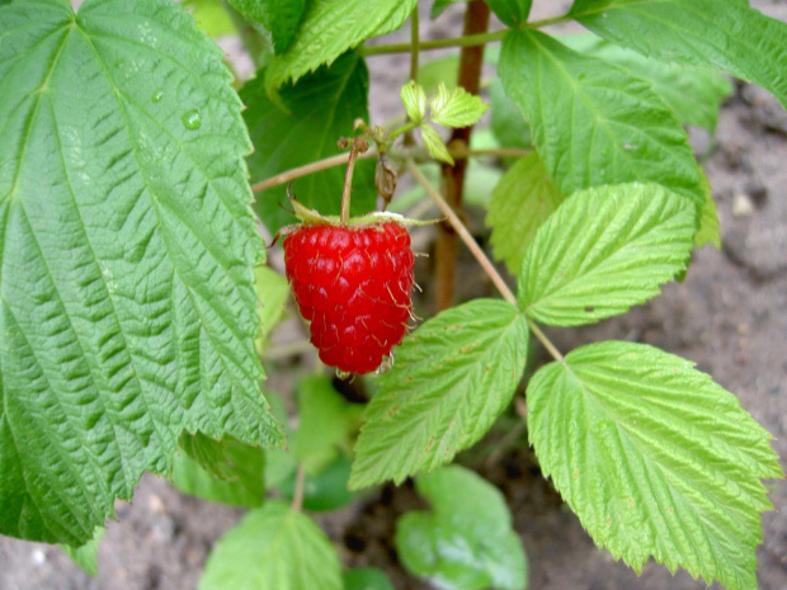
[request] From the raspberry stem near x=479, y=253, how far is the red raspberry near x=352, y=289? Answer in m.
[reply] The distance is about 0.031 m.
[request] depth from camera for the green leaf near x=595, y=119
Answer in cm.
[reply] About 15.3 cm from the camera.
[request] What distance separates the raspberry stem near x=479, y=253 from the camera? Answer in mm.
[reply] The raspberry stem near x=479, y=253 sits about 158 mm away.
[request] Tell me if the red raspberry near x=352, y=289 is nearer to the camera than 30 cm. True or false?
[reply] true
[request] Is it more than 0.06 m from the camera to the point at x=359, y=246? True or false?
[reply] true
